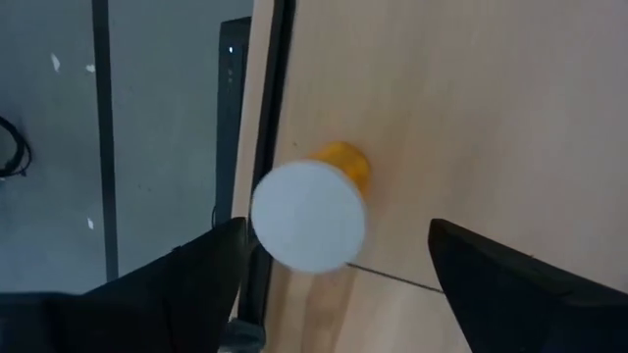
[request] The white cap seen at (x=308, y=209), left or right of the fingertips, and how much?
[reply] 1.3 centimeters left
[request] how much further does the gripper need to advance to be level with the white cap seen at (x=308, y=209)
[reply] 0.8 centimeters
